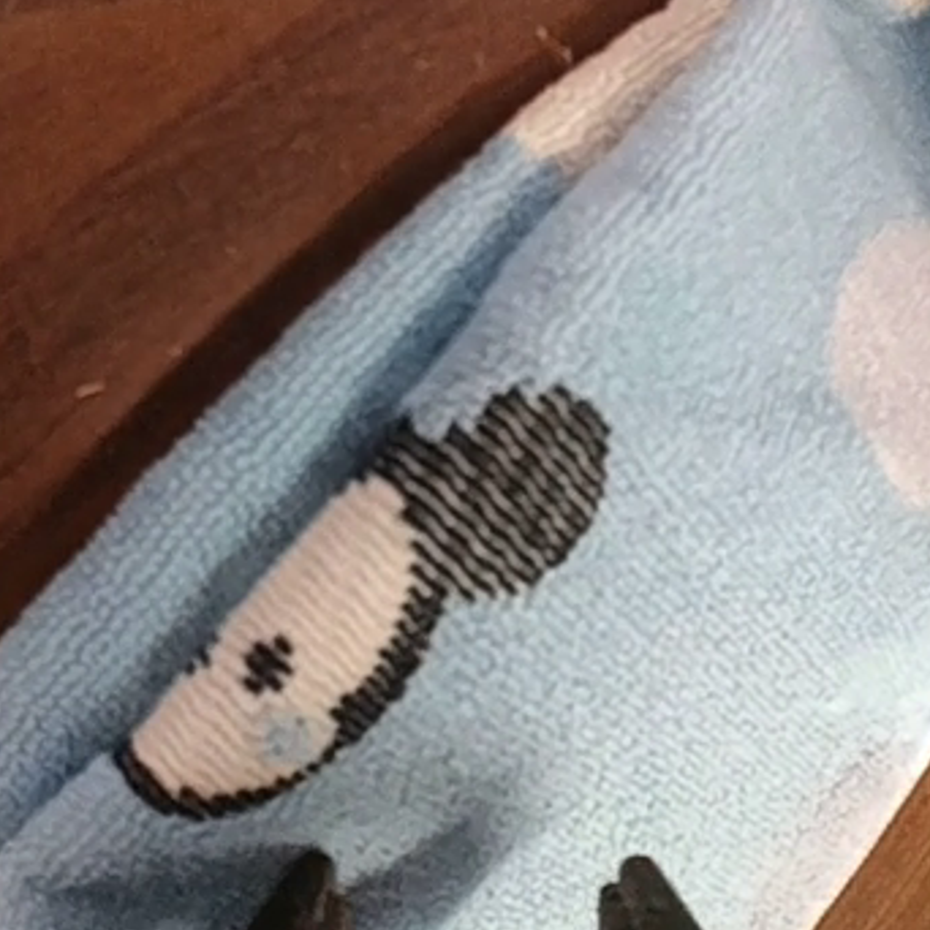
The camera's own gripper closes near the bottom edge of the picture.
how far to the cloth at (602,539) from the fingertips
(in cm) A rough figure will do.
~4 cm.
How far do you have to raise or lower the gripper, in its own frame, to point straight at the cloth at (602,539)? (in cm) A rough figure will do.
Up by 3 cm.
